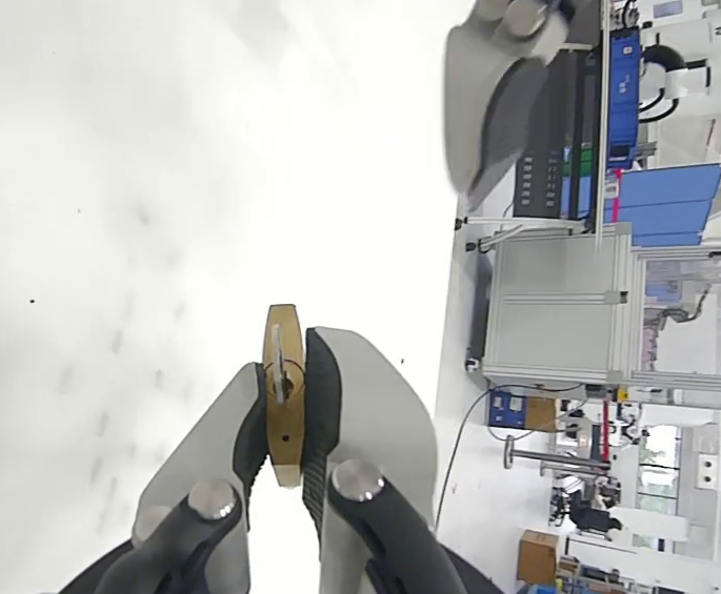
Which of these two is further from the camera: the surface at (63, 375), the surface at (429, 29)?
the surface at (429, 29)
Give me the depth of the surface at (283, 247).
about 10.7 inches
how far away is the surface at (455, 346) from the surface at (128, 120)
about 113.8 inches
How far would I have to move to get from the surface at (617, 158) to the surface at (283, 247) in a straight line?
about 118.8 inches
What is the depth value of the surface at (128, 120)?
about 7.3 inches
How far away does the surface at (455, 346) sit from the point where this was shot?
about 117.5 inches
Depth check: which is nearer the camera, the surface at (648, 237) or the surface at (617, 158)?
the surface at (617, 158)
